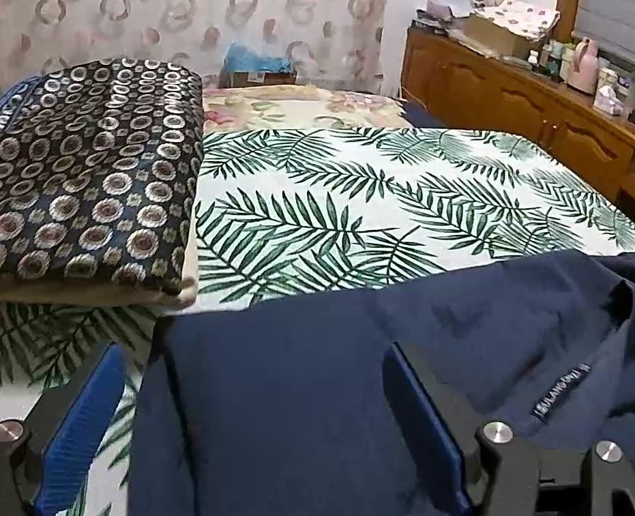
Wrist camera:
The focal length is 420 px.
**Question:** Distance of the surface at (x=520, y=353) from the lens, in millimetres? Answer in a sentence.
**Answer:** In camera coordinates, the surface at (x=520, y=353) has a depth of 226 millimetres.

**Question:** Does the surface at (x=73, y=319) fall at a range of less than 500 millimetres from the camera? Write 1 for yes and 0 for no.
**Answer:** 1

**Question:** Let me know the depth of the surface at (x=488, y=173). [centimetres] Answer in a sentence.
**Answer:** The distance from the camera to the surface at (x=488, y=173) is 44.9 centimetres.

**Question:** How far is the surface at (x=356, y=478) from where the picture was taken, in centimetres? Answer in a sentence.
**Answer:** From the viewpoint of this photo, the surface at (x=356, y=478) is 15.6 centimetres away.

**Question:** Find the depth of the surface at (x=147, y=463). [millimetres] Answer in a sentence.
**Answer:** The surface at (x=147, y=463) sits 152 millimetres from the camera.

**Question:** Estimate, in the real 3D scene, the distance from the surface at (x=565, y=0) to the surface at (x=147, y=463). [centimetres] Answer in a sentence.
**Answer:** The real-world distance between the surface at (x=565, y=0) and the surface at (x=147, y=463) is approximately 222.9 centimetres.

